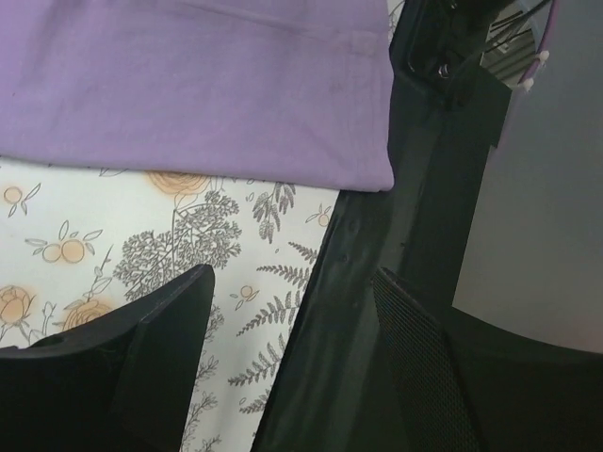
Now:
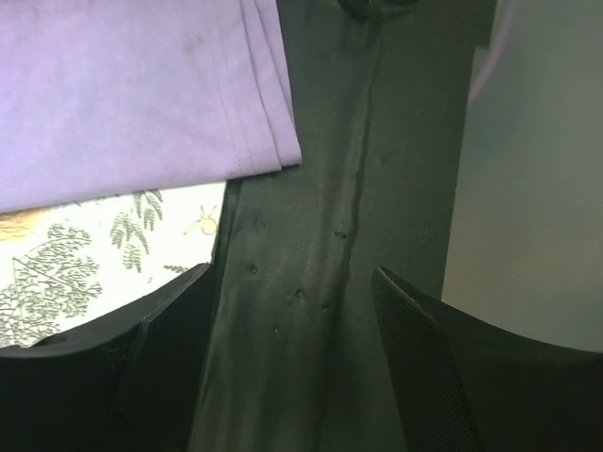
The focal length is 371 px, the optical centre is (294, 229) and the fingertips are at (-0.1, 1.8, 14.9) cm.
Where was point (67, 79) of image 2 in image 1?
[245, 84]
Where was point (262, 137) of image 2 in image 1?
[374, 167]
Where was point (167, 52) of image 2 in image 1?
[317, 87]
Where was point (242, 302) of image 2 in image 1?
[334, 280]
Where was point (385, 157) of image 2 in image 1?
[435, 199]
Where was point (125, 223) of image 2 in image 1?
[266, 203]
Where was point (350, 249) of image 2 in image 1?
[407, 257]
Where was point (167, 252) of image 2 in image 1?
[292, 232]
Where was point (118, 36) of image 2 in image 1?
[286, 65]
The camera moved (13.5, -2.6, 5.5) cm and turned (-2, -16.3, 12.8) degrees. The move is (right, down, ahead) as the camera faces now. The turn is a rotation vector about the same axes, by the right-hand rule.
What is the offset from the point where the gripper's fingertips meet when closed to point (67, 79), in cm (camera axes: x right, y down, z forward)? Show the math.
Same point in image 1: (245, 84)
Lens distortion: small
Without the rotation = (245, 84) rotated by (2, 16.3, -12.8) degrees = (318, 73)
Disparity in x = 318 - 67 = 251 px
Pixels from centre = 318 - 294 = 24 px
Depth = (focal length * move right - pixels from centre * move ahead) / disparity = (371 * 13.5 - 24 * 5.5) / 251 = (5008.5 - 132) / 251 = 4876.5 / 251 = 19.4 cm
Right of the camera ≈ -12.0 cm
Down from the camera ≈ -8.0 cm
From the fingertips = (right, down, depth) - fingertips = (-12.0, -8.0, 19.4) - (-0.1, 1.8, 14.9) = (-11.9, -9.8, 4.5) cm
Is that point where the fingertips would close? no
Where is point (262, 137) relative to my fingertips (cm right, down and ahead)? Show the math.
Same point in image 1: (374, 167)
Lens distortion: small
Without the rotation = (374, 167) rotated by (2, 16.3, -12.8) degrees = (475, 116)
Disparity in x = 475 - 262 = 213 px
Pixels from centre = 475 - 294 = 181 px
Depth = (focal length * move right - pixels from centre * move ahead) / disparity = (371 * 13.5 - 181 * 5.5) / 213 = (5008.5 - 995.5) / 213 = 4013 / 213 = 18.8 cm
Right of the camera = (x - centre x) * depth / focal length = (262 - 294) * 18.8 / 371 = -1.6 cm
Down from the camera = (y - centre y) * depth / focal length = (137 - 229) * 18.8 / 371 = -4.7 cm
From the fingertips = (right, down, depth) - fingertips = (-1.6, -4.7, 18.8) - (-0.1, 1.8, 14.9) = (-1.5, -6.5, 3.9) cm
Is that point where the fingertips would close? no
